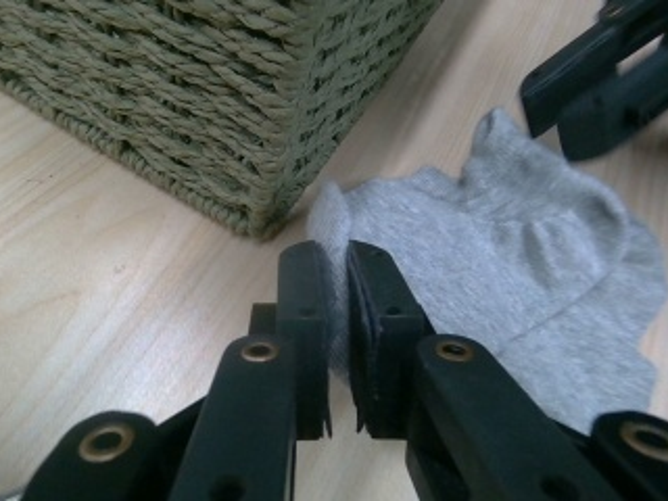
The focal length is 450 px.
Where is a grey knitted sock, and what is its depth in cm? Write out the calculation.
Pixel: (527, 255)
Edges: (367, 184), (646, 323)
Apparent size = √((646 − 367)² + (323 − 184)²) = 312 px
Actual size ≈ 11.7 cm
Distance = focal length × actual size / apparent size = 450 × 11.7 / 312 = 16.9 cm
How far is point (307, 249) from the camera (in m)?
0.109
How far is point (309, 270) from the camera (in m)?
0.095
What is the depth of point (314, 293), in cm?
8.6
